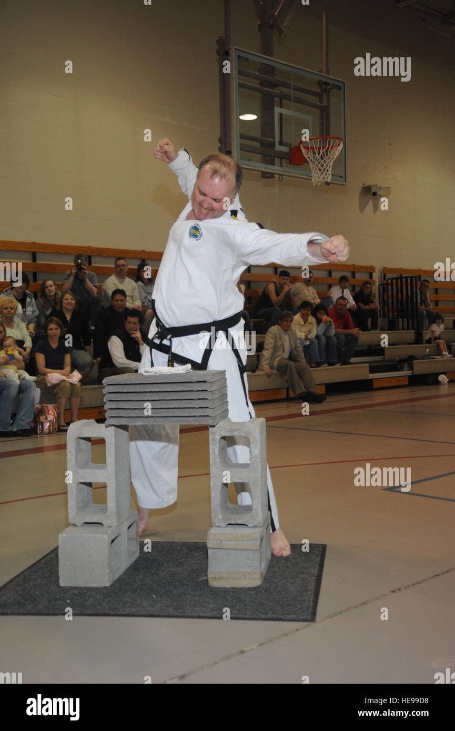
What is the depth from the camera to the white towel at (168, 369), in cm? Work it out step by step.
Edges: (139, 371), (191, 368)
Physical size across the line of sight ≈ 20.2 cm
Size in pixels = sqrt((191 - 139)^2 + (371 - 368)^2) = 52 px
Focal length ≈ 650 px
Depth = focal length * physical size / size in pixels = 650 * 20.2 / 52 = 252.5 cm
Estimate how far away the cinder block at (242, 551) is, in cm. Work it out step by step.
Edges: (238, 524), (238, 588)
Physical size across the line of sight ≈ 23.1 cm
Size in pixels = 588 - 524 = 64 px
Depth = focal length * physical size / size in pixels = 650 * 23.1 / 64 = 234.6 cm
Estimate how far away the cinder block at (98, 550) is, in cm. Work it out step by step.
Edges: (58, 549), (139, 549)
Physical size across the line of sight ≈ 30.2 cm
Size in pixels = 139 - 58 = 81 px
Depth = focal length * physical size / size in pixels = 650 * 30.2 / 81 = 242.3 cm
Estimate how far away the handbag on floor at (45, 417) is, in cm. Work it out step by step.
Edges: (46, 404), (46, 434)
Physical size across the line of sight ≈ 30.0 cm
Size in pixels = 434 - 404 = 30 px
Depth = focal length * physical size / size in pixels = 650 * 30.0 / 30 = 650.0 cm
